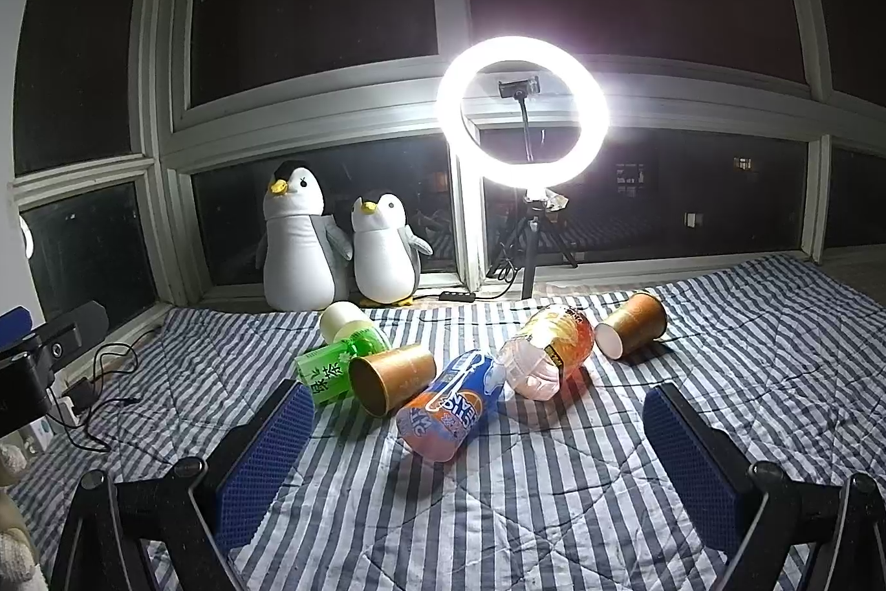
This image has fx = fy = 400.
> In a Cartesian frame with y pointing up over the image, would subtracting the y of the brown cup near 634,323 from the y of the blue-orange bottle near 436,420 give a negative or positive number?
negative
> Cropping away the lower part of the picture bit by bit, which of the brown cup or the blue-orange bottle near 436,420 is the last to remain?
the brown cup
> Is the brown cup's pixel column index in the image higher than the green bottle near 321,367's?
yes
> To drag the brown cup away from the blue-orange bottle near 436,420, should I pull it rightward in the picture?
yes
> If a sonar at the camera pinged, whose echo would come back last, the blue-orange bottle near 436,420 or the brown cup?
the brown cup
